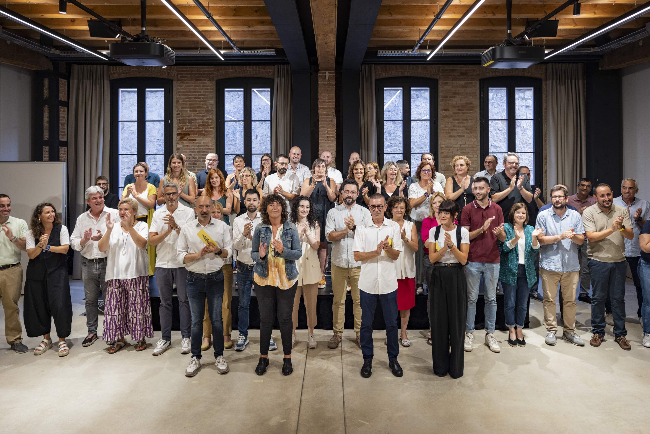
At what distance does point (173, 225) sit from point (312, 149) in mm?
4912

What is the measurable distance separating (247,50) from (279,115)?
1380mm

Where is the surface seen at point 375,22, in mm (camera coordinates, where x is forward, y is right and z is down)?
(5941, 691, -2668)

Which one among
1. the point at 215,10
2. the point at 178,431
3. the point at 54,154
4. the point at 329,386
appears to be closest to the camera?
the point at 178,431

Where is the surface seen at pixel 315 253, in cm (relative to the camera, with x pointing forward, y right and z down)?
(449, -10, 38)

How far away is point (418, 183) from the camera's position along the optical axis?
5.22 m

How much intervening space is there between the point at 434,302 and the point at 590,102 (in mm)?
7124

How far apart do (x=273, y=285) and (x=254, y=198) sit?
0.98 metres

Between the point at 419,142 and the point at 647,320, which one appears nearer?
the point at 647,320

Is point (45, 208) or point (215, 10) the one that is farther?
point (215, 10)

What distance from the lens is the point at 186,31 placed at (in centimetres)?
770

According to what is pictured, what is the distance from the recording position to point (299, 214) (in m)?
4.29

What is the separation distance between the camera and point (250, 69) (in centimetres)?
904

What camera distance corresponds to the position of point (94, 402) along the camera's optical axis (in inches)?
136

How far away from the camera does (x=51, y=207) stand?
4.49m

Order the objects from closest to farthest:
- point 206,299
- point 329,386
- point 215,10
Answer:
point 329,386, point 206,299, point 215,10

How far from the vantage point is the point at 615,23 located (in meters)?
5.98

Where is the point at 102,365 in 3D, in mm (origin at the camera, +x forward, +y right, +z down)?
(4168, -2144, 1429)

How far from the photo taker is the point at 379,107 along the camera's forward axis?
907 centimetres

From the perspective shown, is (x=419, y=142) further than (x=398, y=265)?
Yes

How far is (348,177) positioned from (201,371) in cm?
271

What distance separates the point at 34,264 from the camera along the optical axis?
4.47 metres

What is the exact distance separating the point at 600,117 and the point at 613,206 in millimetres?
4761
